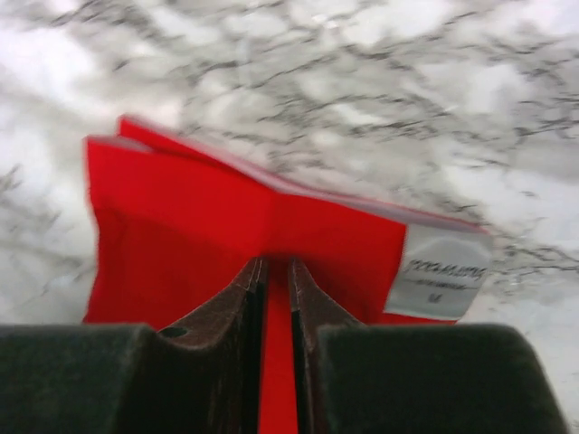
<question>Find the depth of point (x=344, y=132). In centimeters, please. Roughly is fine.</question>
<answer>About 13 cm</answer>
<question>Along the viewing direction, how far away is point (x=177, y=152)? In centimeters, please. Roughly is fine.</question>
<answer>About 15 cm</answer>
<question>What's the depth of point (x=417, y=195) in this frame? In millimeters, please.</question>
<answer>About 134 mm</answer>
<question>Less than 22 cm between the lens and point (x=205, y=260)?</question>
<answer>Yes</answer>
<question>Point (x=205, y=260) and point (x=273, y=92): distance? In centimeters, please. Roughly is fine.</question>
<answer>About 8 cm</answer>
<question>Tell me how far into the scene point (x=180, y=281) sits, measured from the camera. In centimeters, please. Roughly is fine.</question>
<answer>About 18 cm</answer>
